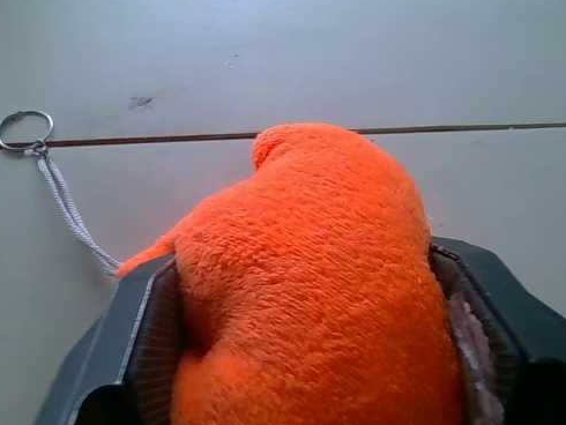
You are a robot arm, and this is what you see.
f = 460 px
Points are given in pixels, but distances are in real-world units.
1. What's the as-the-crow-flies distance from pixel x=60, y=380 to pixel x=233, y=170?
8.5cm.
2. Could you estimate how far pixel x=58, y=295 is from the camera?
10.5cm.
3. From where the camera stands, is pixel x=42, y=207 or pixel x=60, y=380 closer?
Pixel x=60, y=380.
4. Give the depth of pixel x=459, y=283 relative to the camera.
7.9cm.
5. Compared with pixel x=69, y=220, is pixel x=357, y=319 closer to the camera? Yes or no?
Yes.
